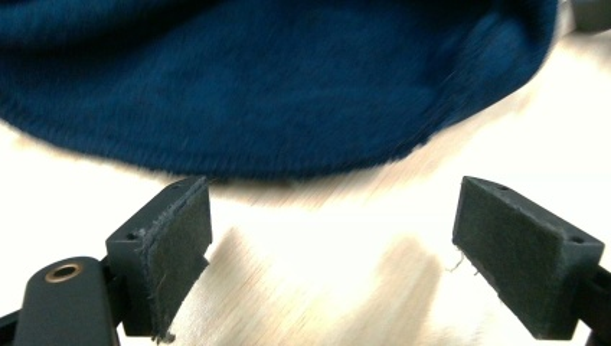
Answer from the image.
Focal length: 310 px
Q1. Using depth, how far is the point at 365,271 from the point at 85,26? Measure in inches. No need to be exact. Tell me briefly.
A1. Looks like 6 inches.

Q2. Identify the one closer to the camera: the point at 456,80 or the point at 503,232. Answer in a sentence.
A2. It looks like the point at 503,232 is nearer.

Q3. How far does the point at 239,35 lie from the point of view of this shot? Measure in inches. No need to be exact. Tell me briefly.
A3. Depth: 6 inches.

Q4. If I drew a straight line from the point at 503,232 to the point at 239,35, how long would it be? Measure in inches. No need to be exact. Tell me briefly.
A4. Just about 5 inches.

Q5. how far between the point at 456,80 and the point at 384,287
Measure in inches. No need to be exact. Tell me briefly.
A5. About 3 inches, straight-line.

